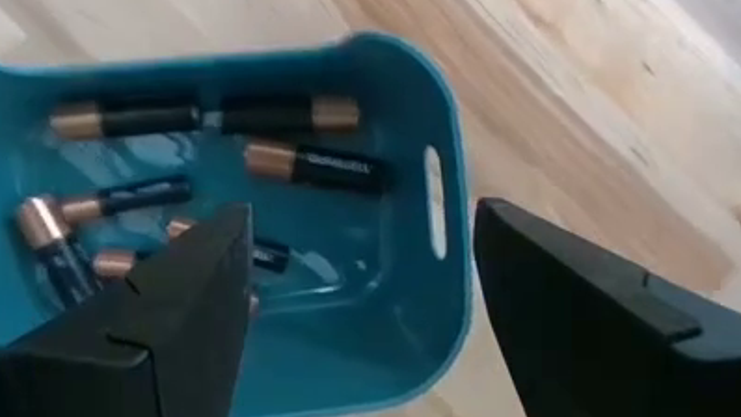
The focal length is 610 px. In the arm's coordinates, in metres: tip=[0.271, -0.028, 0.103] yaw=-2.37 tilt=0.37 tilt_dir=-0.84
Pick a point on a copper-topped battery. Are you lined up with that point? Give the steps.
Copper-topped battery: at (259, 116)
Where the gripper would land: (340, 175)
Gap right in the image ≈ -0.029 m
Gap up in the image ≈ 0.022 m
Image right, in the arm's axes = (cos(yaw), sin(yaw)) = (cos(-2.37), sin(-2.37)) = (-0.717, -0.697)
Image up, in the arm's axes = (-sin(yaw), cos(yaw)) = (0.697, -0.717)
Move = gap right * image right + gap up * image up = -0.029 * (-0.717, -0.697) + 0.022 * (0.697, -0.717) = (0.036, 0.004) m
New position = tip + move = (0.271, -0.028) + (0.036, 0.004) = (0.307, -0.024) m
Length of the move = sqrt(0.036^2 + 0.004^2) = 0.036 m
Lined up (within 0.02 m)? 0.036 >= 0.02, so no
